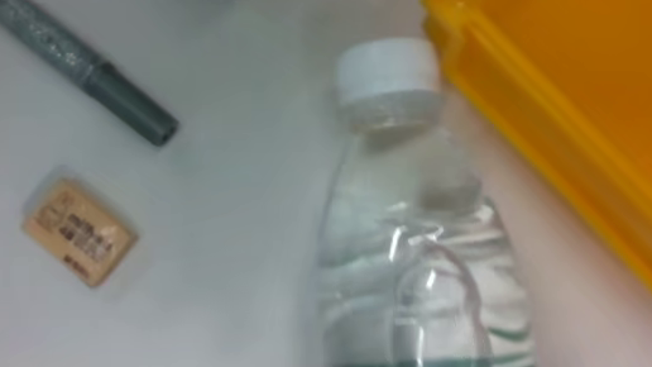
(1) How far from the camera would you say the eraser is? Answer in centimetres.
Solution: The camera is separated from the eraser by 25.4 cm.
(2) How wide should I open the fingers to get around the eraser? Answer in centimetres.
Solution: The estimated width of the eraser is 2.4 cm.
